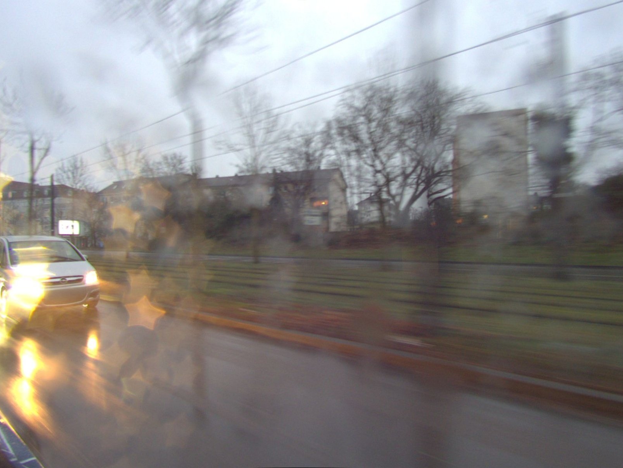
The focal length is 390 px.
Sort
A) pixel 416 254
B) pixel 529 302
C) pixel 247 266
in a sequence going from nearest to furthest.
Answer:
pixel 529 302 < pixel 247 266 < pixel 416 254

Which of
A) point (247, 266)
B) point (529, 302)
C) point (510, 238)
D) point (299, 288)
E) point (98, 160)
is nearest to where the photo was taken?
point (529, 302)

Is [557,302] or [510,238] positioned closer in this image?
[557,302]

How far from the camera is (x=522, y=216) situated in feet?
85.7

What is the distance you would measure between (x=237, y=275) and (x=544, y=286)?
10210mm

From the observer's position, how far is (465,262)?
22003 millimetres

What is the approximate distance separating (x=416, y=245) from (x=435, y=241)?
1.24 m

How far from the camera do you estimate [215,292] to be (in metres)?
9.11

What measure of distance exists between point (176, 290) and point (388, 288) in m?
5.65

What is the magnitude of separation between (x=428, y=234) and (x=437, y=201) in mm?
2578

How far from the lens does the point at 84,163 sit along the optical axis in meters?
38.0

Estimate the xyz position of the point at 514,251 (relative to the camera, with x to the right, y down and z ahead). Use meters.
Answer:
(11.72, 0.99, 22.60)

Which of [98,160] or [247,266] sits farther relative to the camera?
[98,160]

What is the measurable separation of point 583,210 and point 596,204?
45.0 inches

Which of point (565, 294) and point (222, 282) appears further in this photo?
point (222, 282)

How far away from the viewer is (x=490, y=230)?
25773 millimetres

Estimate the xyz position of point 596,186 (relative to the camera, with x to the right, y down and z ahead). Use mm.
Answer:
(16570, -2673, 22915)

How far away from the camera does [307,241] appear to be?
114 feet

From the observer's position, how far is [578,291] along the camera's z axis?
975cm

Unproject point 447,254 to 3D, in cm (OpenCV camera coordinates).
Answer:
(857, 125, 2471)

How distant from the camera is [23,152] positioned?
62.5ft

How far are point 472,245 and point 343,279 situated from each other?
48.4ft

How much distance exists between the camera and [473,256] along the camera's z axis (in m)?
23.5
